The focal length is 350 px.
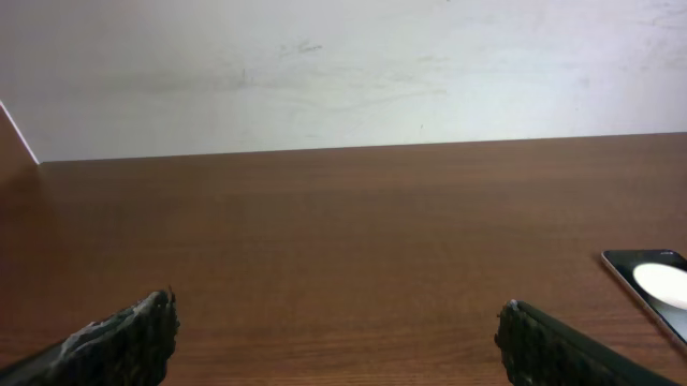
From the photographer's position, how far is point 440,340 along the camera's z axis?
0.279 metres

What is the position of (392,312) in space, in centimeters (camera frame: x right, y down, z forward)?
(4.2, 10.4, 30.5)

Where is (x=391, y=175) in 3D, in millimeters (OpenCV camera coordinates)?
(71, -28, 529)

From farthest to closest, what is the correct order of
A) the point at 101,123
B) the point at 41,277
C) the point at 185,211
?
the point at 101,123 → the point at 185,211 → the point at 41,277

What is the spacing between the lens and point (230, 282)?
1.135 ft

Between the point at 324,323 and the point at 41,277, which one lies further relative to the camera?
the point at 41,277

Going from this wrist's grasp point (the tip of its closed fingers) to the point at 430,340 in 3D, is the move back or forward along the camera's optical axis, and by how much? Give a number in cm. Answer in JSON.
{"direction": "forward", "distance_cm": 18.4}

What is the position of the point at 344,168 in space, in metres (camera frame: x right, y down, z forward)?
(0.000, -0.040, 0.554)

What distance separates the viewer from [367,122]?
23.65 inches

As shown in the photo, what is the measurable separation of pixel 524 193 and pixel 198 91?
52.0 centimetres

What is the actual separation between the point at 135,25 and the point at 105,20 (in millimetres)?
44

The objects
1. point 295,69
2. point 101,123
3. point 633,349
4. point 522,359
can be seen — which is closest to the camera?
point 522,359

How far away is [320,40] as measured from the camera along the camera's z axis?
1.751 feet

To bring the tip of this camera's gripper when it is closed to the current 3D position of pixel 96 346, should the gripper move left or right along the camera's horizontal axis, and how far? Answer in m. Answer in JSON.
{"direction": "left", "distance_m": 0.046}

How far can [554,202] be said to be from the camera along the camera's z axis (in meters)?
0.445

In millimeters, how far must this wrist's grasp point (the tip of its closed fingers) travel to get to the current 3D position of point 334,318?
220

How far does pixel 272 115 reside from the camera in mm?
591

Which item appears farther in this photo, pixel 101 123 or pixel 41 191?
pixel 101 123

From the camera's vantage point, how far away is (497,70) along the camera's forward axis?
1.834 ft

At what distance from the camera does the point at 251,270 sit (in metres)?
0.360

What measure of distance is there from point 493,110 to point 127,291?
1.912 feet

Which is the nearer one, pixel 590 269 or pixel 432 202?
pixel 590 269

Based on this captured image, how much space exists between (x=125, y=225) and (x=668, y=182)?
2.390 ft

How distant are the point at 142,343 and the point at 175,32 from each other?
56.6 cm

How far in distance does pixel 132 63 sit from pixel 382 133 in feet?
1.373

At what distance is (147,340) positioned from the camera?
0.081 metres

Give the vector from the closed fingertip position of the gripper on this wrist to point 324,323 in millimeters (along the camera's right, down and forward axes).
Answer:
(-16, 77, 203)
